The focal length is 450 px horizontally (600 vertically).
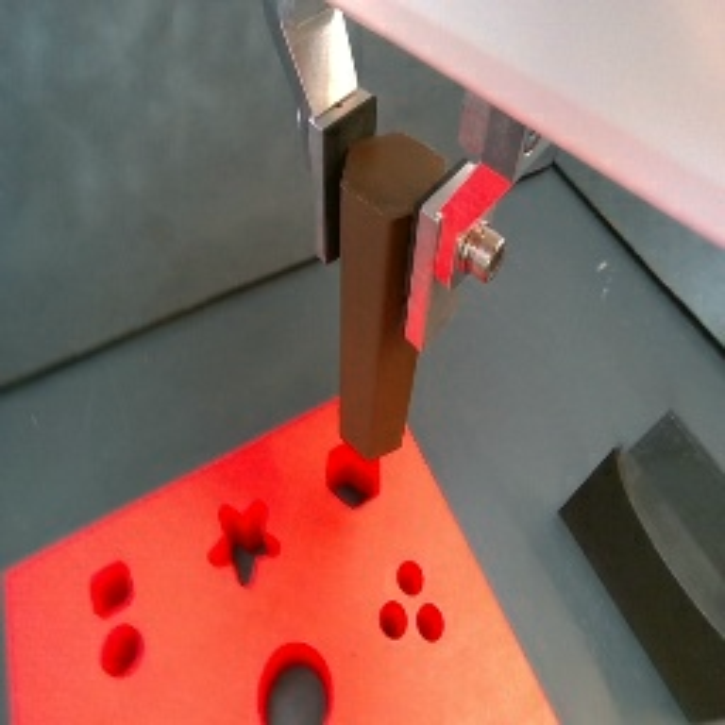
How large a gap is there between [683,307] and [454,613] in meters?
0.364

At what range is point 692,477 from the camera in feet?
1.050

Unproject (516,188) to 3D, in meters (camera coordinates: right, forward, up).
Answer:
(0.186, 0.504, 0.152)

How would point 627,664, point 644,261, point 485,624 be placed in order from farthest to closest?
point 644,261 → point 627,664 → point 485,624

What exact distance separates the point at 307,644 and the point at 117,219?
0.274 metres

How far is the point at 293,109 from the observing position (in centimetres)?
38.6

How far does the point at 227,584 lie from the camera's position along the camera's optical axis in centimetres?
23.6

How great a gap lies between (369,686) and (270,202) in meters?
0.295

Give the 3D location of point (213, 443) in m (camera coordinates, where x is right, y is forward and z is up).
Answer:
(-0.103, 0.326, -0.043)

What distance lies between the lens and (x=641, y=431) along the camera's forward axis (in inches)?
14.46

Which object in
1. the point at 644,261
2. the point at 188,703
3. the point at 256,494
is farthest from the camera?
the point at 644,261

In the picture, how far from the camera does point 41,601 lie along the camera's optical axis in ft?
0.732

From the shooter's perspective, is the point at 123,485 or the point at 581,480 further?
the point at 581,480

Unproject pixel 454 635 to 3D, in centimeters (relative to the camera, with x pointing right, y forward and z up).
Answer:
(5.4, 23.5, -10.8)

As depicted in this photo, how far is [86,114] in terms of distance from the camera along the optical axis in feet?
1.060

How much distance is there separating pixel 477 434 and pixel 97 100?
0.344m

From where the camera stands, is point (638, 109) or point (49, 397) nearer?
point (638, 109)

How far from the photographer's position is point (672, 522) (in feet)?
1.064

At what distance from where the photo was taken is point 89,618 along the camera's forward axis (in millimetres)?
222

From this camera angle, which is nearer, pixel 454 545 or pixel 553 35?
pixel 553 35

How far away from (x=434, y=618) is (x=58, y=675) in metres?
0.190

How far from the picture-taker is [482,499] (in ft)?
1.071

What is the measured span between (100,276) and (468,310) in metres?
0.311
